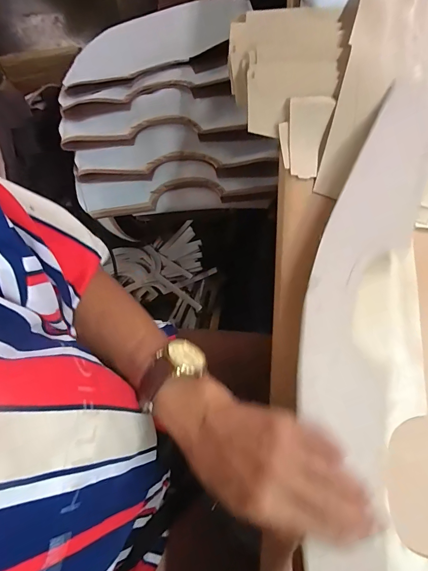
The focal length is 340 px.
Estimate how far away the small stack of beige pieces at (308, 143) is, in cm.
36.2
